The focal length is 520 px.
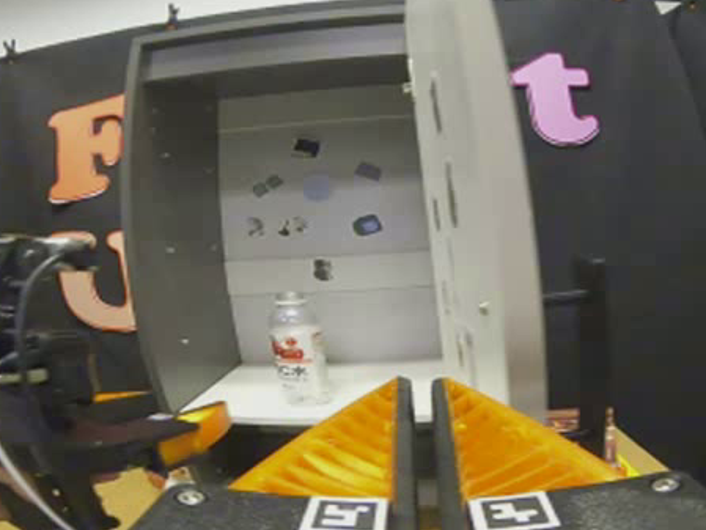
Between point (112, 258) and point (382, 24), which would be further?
point (112, 258)

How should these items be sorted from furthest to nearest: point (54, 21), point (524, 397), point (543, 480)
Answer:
point (54, 21) > point (524, 397) > point (543, 480)

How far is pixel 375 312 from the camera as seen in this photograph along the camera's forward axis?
913 mm

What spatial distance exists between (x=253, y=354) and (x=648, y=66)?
112.6 centimetres

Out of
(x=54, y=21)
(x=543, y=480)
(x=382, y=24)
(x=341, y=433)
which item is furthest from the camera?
(x=54, y=21)

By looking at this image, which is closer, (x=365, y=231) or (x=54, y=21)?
(x=365, y=231)

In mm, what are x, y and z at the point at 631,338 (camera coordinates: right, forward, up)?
(585, 942, -201)

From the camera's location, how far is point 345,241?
90.2 centimetres

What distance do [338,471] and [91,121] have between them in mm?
1220

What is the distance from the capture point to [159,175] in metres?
0.635

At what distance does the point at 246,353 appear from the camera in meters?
0.935

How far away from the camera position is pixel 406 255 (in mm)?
898

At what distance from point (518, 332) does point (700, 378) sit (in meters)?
1.065

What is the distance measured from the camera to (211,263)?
838 mm

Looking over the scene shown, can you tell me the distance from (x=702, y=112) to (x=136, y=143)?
1.168m

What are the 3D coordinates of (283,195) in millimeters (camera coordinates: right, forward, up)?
(-128, 899, 141)

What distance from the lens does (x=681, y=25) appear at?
2.992 feet

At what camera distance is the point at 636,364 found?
940 mm

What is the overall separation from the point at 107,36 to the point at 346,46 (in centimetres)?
84.4

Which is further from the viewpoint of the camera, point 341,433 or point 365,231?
point 365,231

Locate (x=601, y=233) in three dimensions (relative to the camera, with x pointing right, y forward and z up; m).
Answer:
(0.522, 0.958, 0.062)

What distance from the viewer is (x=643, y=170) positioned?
0.937 meters

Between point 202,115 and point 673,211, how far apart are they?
988 mm
